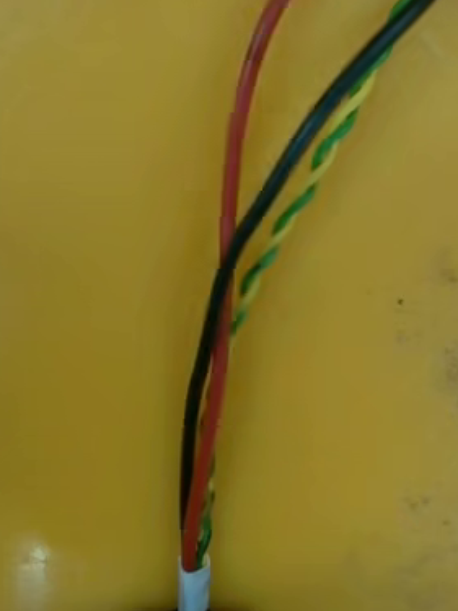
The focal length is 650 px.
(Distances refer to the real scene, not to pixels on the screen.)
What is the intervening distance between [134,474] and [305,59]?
0.192 feet

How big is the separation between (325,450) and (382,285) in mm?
24

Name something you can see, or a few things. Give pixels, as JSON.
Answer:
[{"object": "cable", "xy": [199, 468]}]

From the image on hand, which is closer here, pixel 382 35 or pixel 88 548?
pixel 382 35

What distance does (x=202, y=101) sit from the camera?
75mm

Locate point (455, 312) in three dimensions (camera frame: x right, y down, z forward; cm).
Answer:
(2.9, 0.1, 8.3)

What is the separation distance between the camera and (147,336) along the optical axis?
84 millimetres

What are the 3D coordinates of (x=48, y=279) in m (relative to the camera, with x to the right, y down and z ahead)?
(-0.023, -0.003, 0.082)

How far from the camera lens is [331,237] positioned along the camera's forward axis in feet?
0.26

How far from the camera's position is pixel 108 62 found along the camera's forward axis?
0.07 meters

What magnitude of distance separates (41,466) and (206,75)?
0.187 feet

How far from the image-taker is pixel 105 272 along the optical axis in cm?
8.1

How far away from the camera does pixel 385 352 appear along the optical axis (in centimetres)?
8.4

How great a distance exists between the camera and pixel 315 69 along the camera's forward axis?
2.92 inches

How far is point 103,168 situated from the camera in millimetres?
77
